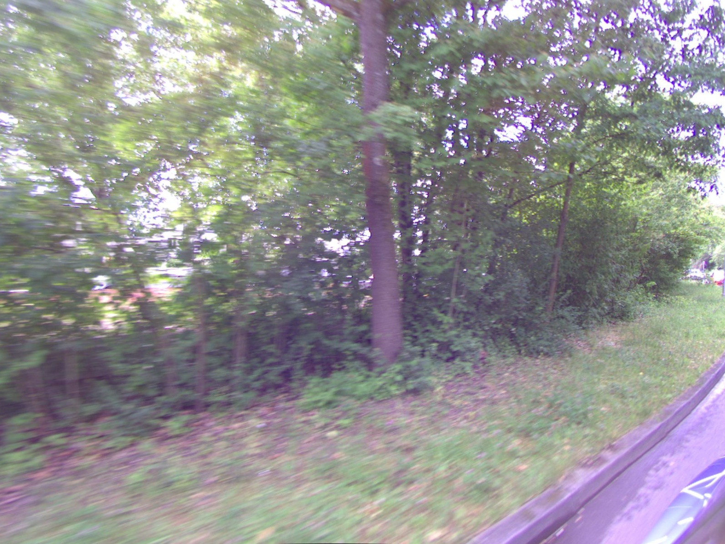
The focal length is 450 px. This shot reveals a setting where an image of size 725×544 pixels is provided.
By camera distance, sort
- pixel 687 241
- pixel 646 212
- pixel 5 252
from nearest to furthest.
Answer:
1. pixel 5 252
2. pixel 646 212
3. pixel 687 241

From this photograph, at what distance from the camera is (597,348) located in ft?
25.3

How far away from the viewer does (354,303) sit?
562 cm

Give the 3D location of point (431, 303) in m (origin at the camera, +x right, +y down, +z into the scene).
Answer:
(0.96, 0.42, 6.42)

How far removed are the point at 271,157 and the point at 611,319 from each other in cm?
1042

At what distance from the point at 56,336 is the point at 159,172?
198cm

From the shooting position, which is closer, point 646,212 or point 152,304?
point 152,304

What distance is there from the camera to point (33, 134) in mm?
3273

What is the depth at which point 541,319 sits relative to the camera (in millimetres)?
7836

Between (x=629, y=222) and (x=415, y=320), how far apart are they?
7.70 meters

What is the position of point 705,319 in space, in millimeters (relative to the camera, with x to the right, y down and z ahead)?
(8483, 1131, 11715)

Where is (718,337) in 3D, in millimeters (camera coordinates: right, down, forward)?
(6913, 1219, 9210)

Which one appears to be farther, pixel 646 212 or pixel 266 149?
pixel 646 212

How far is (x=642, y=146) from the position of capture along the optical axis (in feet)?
26.8

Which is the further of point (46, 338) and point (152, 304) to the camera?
point (152, 304)

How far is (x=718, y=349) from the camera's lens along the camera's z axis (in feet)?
25.9

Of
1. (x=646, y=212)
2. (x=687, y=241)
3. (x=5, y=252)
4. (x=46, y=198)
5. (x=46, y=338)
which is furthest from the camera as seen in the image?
(x=687, y=241)

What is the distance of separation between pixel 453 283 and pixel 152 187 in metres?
3.98

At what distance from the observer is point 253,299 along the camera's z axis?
191 inches

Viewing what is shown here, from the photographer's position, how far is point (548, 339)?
25.1ft

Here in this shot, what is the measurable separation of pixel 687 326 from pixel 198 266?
10539 millimetres

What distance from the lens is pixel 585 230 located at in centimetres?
1051

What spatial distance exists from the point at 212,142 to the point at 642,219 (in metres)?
11.9
